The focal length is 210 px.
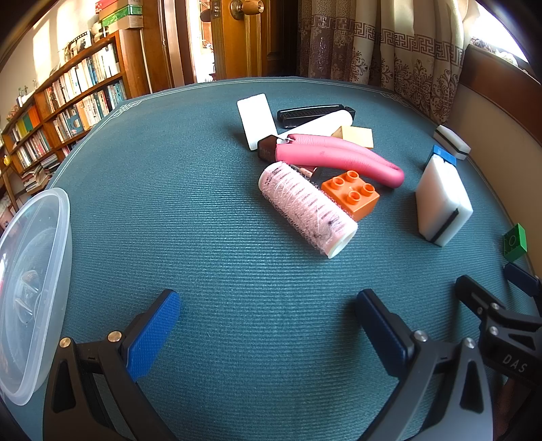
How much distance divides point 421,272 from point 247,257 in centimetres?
11.9

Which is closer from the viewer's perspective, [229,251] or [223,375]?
[223,375]

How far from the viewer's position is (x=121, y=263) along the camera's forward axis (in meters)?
0.119

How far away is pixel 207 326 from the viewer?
10.0 centimetres

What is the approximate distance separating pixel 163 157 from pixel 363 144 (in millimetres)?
200

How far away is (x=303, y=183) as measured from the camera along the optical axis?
0.410ft

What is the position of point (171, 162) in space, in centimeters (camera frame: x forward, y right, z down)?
(18.4, -9.5, -6.9)

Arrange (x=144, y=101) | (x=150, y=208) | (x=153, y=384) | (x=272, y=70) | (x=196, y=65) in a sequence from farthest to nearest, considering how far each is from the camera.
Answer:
(x=196, y=65), (x=272, y=70), (x=144, y=101), (x=150, y=208), (x=153, y=384)

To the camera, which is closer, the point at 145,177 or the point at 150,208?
the point at 150,208

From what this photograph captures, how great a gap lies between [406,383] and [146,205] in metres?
0.192

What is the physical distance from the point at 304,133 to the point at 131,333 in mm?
201

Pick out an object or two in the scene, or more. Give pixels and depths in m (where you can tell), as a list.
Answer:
- clear container (32,285)
- teal tablecloth (203,210): 0.145 m
- orange brick (352,193): 0.128 m
- big white sponge (442,200): 0.103 m
- pink hair roller (307,209): 0.117 m
- pink handle (339,158): 0.141 m

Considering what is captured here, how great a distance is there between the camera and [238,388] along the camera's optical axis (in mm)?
81

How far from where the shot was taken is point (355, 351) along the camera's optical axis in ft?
0.295

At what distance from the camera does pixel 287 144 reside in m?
0.140

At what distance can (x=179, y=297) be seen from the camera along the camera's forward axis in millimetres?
107

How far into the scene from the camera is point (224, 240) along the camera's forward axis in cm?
13.1

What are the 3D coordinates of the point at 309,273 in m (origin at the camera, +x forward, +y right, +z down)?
(0.117, 0.025, 0.024)
